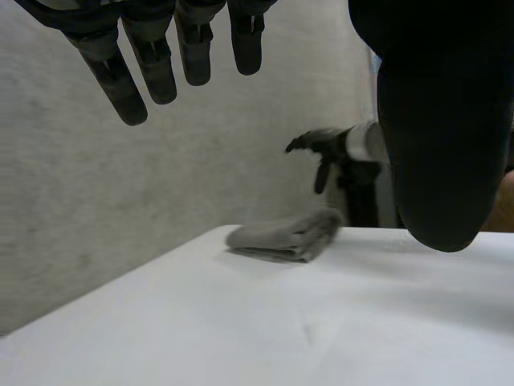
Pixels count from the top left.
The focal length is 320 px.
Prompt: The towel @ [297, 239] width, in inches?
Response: 3.3 in.

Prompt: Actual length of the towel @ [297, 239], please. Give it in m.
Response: 0.229 m.

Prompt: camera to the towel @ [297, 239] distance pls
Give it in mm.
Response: 616 mm.

